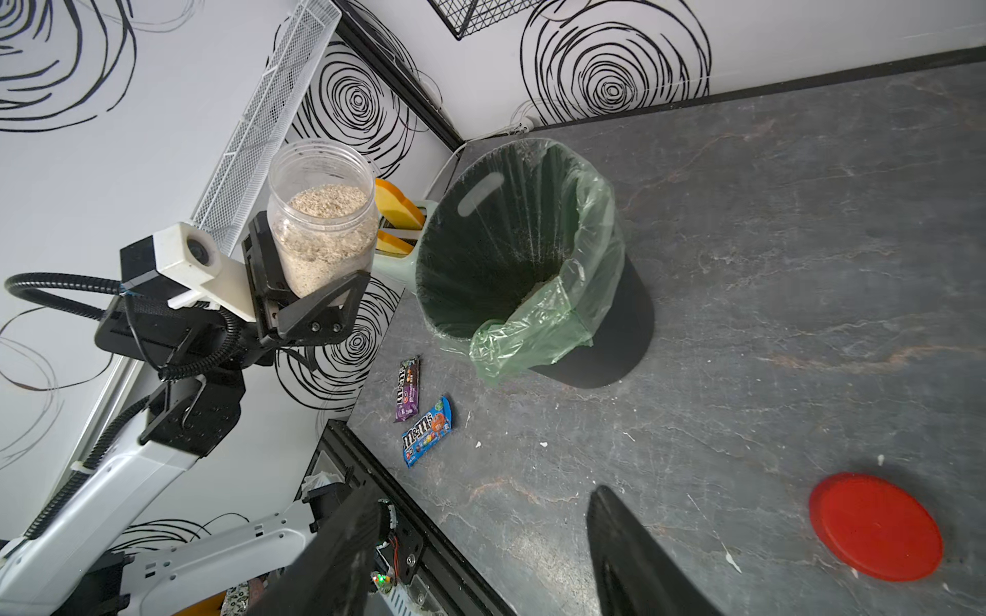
If the red lid tows the jar behind it, which way is the pair heading in the image, right or left?
Answer: Right.
If someone looks at this photo as it is, which side, left or right, should they search for the jar?
Answer: Left.
If this photo were rotated 180 degrees, which would then sit nearer the bottom edge, the jar or the red lid?
Answer: The jar.
Going by the picture, should the red lid be shifted right or left to make it less off-centre?
Answer: Left.
